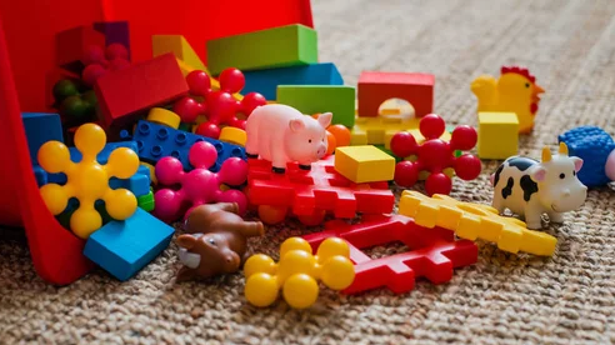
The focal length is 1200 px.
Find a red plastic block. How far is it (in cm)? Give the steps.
Location: (403, 265)
Edge pixels: (304, 238), (475, 259)
Span in pixels = √((475 − 304)² + (259 − 238)²) = 172 px
Physical span ≈ 10.3 cm
Distance from the camera = focal length × physical span ÷ span in pixels = 1200 × 10.3 ÷ 172 = 71.9 cm
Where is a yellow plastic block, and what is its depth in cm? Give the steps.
Location: (475, 223)
Edge pixels: (400, 200), (555, 246)
Span in pixels = √((555 − 400)² + (246 − 200)²) = 162 px
Physical span ≈ 9.8 cm
Distance from the camera = focal length × physical span ÷ span in pixels = 1200 × 9.8 ÷ 162 = 72.6 cm
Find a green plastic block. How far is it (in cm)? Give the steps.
Location: (264, 49)
Edge pixels: (208, 56), (316, 43)
Span in pixels = √((316 − 208)² + (56 − 43)²) = 109 px
Physical span ≈ 8.4 cm
Distance from the camera = focal length × physical span ÷ span in pixels = 1200 × 8.4 ÷ 109 = 92.5 cm
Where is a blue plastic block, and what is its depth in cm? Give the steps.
Location: (178, 145)
Edge pixels: (133, 138), (245, 155)
Span in pixels = √((245 − 133)² + (155 − 138)²) = 113 px
Physical span ≈ 7.7 cm
Distance from the camera = focal length × physical span ÷ span in pixels = 1200 × 7.7 ÷ 113 = 81.8 cm
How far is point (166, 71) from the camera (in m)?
0.83
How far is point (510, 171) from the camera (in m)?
0.77
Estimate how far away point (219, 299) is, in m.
0.69
